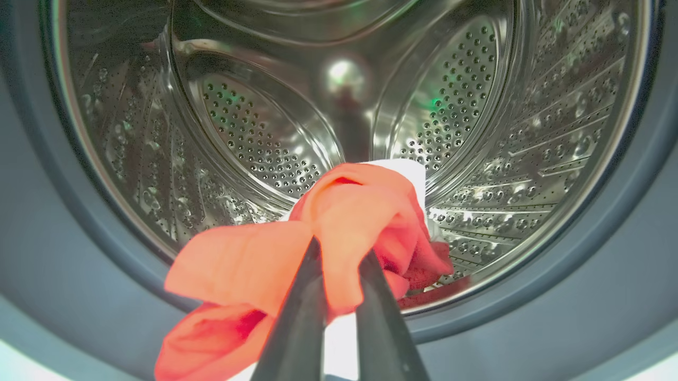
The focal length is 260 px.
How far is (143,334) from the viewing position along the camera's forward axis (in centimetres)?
14.7

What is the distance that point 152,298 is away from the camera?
0.161 metres

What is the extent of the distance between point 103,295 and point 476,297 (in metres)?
0.236

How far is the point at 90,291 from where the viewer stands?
0.132 m

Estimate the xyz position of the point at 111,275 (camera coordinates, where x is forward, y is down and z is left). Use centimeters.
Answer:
(14.6, 5.3, 13.4)

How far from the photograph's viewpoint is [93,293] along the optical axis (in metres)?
0.133

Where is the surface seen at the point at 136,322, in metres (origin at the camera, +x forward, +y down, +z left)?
(0.147, 0.081, 0.120)

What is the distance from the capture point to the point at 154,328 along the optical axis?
15.3cm

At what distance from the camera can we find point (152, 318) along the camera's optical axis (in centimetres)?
15.5

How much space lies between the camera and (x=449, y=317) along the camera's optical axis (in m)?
0.187

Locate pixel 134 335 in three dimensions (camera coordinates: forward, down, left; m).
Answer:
(0.143, 0.087, 0.118)

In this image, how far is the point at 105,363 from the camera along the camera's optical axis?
0.124 metres

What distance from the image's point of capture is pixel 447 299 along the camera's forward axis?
19.0cm
